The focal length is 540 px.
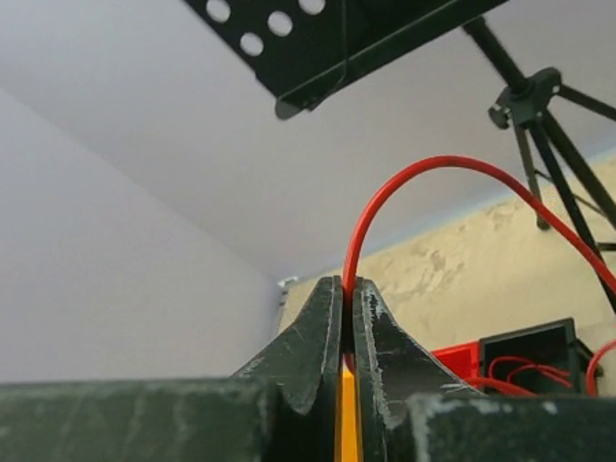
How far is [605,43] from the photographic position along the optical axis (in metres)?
0.674

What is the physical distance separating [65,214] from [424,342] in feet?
2.144

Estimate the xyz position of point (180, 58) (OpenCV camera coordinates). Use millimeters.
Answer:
(-196, -268, 850)

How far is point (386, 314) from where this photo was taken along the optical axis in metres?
0.111

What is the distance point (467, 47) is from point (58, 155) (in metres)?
0.732

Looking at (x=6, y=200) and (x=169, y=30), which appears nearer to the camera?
(x=169, y=30)

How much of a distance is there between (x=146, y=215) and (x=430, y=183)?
1.824 feet

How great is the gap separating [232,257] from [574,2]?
2.713 feet

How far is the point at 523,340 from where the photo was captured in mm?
615

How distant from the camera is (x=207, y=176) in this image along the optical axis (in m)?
1.043

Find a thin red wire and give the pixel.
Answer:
(453,162)

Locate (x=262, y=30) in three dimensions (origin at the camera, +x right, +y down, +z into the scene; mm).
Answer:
(-41, -185, 501)

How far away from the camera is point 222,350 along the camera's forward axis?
1.105 m

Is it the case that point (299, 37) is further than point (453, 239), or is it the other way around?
point (453, 239)

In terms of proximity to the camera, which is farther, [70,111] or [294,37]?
[70,111]

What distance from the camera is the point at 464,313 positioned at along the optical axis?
2.616 feet

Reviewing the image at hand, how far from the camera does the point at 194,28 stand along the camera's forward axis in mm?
802

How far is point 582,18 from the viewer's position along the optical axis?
65.9 centimetres
